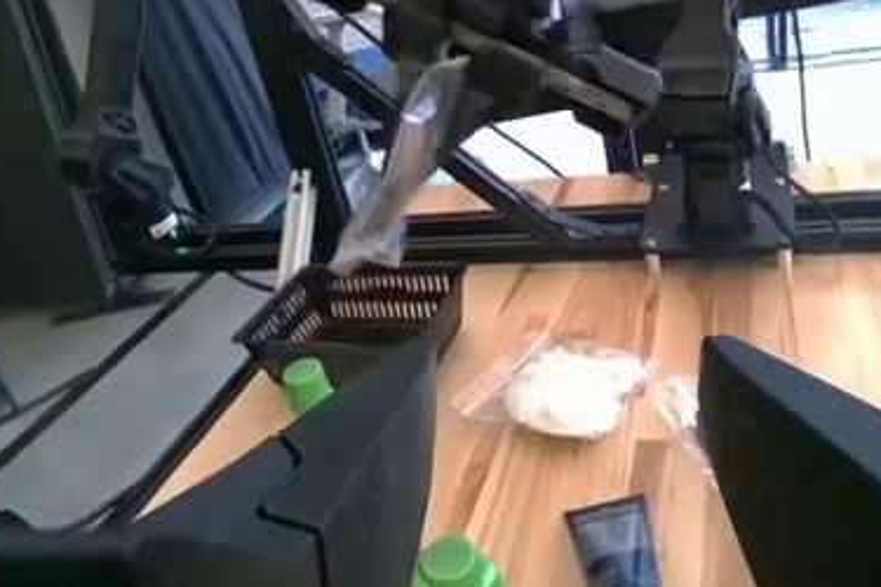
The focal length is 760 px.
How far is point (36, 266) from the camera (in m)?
2.719
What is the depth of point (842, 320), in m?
0.535
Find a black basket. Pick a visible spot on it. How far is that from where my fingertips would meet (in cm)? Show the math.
Where the fingertips would meet: pixel (582, 362), depth ≈ 10.9 cm
Black basket: pixel (334, 318), depth ≈ 64.1 cm
Ahead = object depth - fingertip depth = 64.1 - 10.9 = 53.2 cm
Right of the fingertips ≈ -15.7 cm
Down from the fingertips ≈ 5.3 cm
Straight-line distance = √(ahead² + right² + down²) = √(53.2² + (-15.7)² + 5.3²) = 55.7 cm
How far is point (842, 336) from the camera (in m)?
0.520
